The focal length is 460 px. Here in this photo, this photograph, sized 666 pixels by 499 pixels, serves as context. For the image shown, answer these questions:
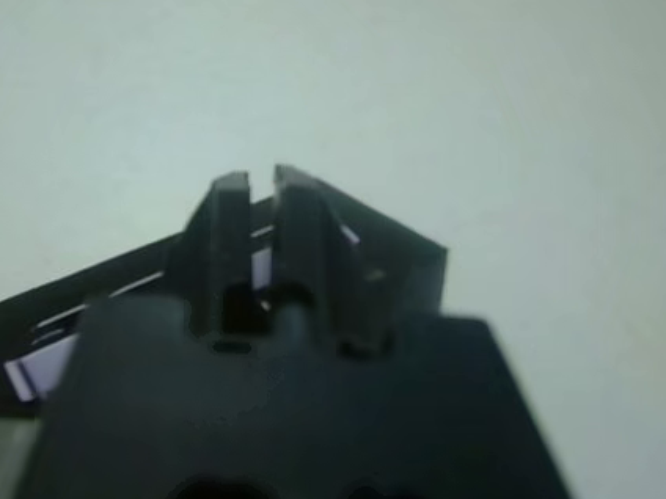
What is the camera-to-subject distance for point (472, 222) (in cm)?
19.7

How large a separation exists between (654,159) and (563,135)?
0.045 metres

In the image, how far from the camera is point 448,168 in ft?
0.702

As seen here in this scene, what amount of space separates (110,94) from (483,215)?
0.171m

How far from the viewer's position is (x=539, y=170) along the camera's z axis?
227 millimetres

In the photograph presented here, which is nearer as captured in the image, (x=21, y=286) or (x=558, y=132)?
(x=21, y=286)

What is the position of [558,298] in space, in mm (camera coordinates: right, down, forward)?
(81, 17, 183)

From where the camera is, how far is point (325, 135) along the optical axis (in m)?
0.211

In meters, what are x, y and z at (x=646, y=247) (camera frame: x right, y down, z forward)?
(0.127, -0.002, 0.209)

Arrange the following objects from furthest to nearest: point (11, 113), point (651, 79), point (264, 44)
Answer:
point (651, 79)
point (264, 44)
point (11, 113)

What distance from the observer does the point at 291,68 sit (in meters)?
0.236

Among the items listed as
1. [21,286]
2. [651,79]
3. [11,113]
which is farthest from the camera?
[651,79]

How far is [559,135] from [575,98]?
42 millimetres

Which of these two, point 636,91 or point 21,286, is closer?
point 21,286

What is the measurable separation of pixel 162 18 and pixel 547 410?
0.822 feet

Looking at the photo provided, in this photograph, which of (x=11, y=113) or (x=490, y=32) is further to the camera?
(x=490, y=32)

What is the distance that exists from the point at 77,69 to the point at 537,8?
30.3 cm

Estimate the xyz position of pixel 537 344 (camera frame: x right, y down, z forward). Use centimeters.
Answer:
(6.8, 3.1, 16.9)

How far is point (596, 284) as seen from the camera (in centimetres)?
19.1

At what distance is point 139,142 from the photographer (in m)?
0.184

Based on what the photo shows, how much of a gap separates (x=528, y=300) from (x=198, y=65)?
18.0 cm

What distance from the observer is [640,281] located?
0.645ft

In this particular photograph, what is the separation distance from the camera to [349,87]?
0.236 meters
